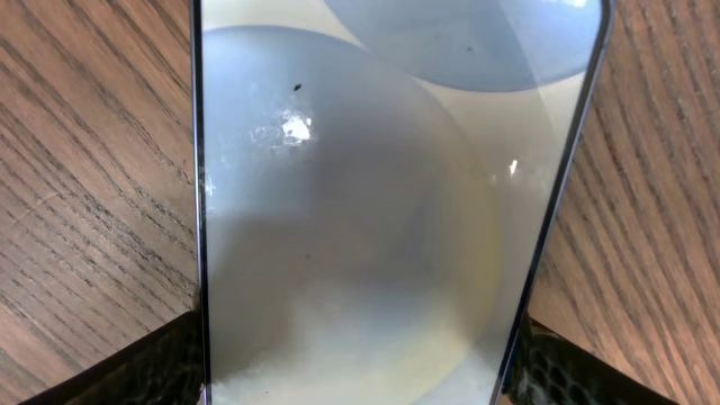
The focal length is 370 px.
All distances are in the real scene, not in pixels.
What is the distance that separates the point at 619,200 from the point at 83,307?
0.139 m

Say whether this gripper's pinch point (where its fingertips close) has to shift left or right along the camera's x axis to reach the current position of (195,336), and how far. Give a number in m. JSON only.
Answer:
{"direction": "left", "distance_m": 0.040}

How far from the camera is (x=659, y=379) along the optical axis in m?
0.104

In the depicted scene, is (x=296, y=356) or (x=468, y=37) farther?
(x=296, y=356)

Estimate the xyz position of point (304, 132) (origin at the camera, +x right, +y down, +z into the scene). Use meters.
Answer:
(-0.012, -0.015, 0.076)

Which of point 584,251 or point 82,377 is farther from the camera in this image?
point 584,251

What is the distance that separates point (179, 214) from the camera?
0.287 feet

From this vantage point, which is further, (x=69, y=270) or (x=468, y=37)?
(x=69, y=270)

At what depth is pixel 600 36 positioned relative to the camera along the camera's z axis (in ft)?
0.244

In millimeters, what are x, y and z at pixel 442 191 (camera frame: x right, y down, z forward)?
(18, -2, 80)

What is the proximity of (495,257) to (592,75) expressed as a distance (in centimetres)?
4.4

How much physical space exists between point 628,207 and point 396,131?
0.199ft

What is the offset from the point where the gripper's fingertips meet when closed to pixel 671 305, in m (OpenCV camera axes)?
(0.083, -0.006, 0.001)

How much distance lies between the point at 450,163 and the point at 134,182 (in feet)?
0.238

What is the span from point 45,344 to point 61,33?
0.082 m

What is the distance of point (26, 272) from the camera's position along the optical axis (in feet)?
0.303

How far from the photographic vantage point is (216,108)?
0.076m

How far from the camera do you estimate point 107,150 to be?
0.271 ft

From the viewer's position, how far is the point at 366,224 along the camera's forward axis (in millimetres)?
82

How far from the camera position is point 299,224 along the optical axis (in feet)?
0.270

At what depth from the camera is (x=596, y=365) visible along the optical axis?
66 millimetres

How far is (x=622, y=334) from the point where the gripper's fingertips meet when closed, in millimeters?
73

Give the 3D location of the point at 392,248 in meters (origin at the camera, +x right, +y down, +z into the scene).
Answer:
(0.007, 0.010, 0.083)
